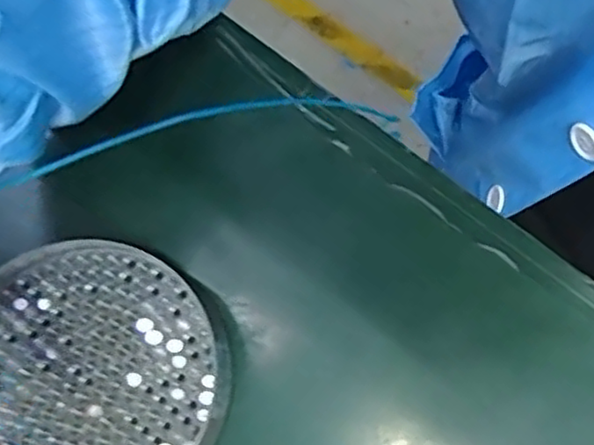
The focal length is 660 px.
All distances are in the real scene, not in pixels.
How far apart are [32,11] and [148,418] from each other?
15.6cm

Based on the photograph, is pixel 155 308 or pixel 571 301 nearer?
pixel 571 301

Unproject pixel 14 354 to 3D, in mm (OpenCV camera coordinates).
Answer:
(-114, 56, 303)

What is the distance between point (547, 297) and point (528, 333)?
0.059 feet

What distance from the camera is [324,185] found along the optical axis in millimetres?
307

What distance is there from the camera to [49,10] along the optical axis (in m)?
0.272

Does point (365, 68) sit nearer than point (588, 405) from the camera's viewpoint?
No

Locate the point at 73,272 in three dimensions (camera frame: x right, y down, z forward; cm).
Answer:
(-9.1, 2.3, 30.8)

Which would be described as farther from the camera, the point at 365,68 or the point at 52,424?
the point at 365,68

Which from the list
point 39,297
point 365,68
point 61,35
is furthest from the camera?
point 365,68

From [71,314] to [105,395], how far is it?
0.124 ft

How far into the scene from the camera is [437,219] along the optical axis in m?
0.287

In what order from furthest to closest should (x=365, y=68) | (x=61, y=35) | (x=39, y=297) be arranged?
(x=365, y=68)
(x=39, y=297)
(x=61, y=35)

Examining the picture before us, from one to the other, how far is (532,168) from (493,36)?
0.074m

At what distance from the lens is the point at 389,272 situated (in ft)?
0.946

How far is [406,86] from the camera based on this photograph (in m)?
1.227

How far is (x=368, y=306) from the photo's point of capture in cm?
28.5

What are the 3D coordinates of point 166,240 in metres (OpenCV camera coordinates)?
(-0.054, 0.009, 0.311)

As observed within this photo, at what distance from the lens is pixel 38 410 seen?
0.962 ft

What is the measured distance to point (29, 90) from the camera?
0.271 m

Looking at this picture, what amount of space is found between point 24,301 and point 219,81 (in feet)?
0.428

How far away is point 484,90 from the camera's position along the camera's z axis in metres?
0.453

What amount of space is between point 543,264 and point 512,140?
0.440 ft
